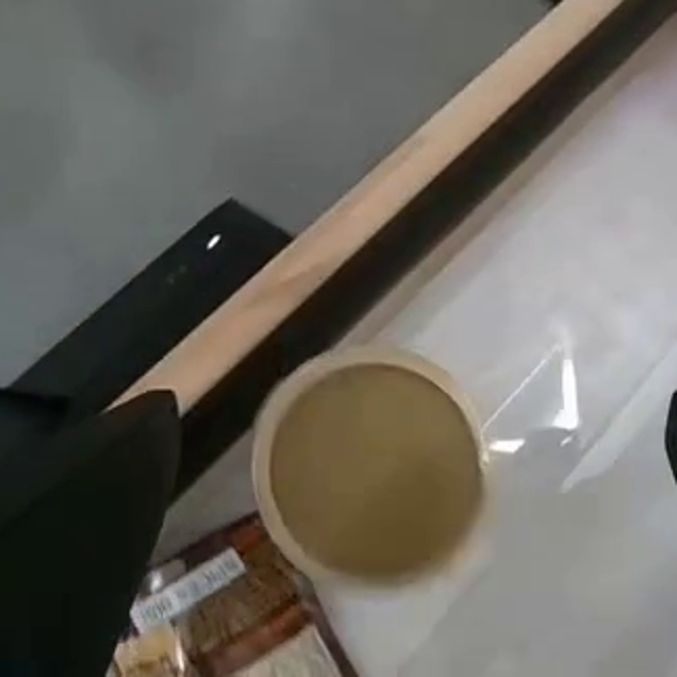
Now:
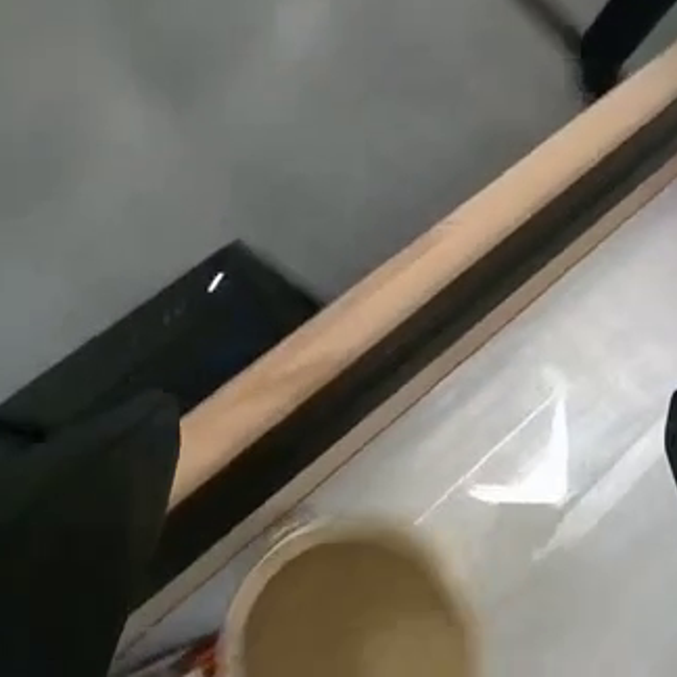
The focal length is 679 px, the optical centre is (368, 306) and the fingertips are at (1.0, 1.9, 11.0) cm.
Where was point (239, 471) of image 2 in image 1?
[245, 372]
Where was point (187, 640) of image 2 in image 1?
[219, 527]
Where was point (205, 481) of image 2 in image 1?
[217, 384]
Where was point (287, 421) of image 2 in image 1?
[285, 323]
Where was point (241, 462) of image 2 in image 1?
[245, 365]
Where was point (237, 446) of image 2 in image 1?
[243, 350]
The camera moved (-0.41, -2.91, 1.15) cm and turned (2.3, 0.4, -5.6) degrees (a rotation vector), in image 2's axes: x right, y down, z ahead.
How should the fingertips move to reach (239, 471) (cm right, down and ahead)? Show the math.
Same point in image 1: (245, 372)
Lens distortion: small
Without the rotation = (245, 372) rotated by (-2.3, -0.4, 5.6) degrees = (232, 387)
Shift in y = 387 - 471 = -84 px
Pixels from centre = 387 - 306 = 81 px
Depth = (focal length * move down - pixels from centre * move ahead) / shift = (679 * (-2.91) - 81 * 1.15) / (-84) = (-1975.89 - 93.15) / (-84) = -2069.04 / (-84) = 24.6 cm
Right of the camera = (x - centre x) * depth / focal length = (239 - 368) * 24.6 / 679 = -4.7 cm
Down from the camera = (y - centre y) * depth / focal length = (471 - 306) * 24.6 / 679 = 6.0 cm
Offset = (right, down, depth) - fingertips = (-4.7, 6.0, 24.6) - (1.0, 1.9, 11.0) = (-5.7, 4.1, 13.6) cm
Between the fingers? no
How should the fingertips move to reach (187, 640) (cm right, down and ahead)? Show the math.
Same point in image 1: (219, 527)
Lens distortion: small
Without the rotation = (219, 527) rotated by (-2.3, -0.4, 5.6) degrees = (189, 542)
Shift in y = 542 - 640 = -98 px
Pixels from centre = 542 - 306 = 236 px
Depth = (focal length * move down - pixels from centre * move ahead) / shift = (679 * (-2.91) - 236 * 1.15) / (-98) = (-1975.89 - 271.4) / (-98) = -2247.29 / (-98) = 22.9 cm
Right of the camera = (x - centre x) * depth / focal length = (187 - 368) * 22.9 / 679 = -6.1 cm
Down from the camera = (y - centre y) * depth / focal length = (640 - 306) * 22.9 / 679 = 11.3 cm
Offset = (right, down, depth) - fingertips = (-6.1, 11.3, 22.9) - (1.0, 1.9, 11.0) = (-7.1, 9.4, 11.9) cm
Between the fingers? no
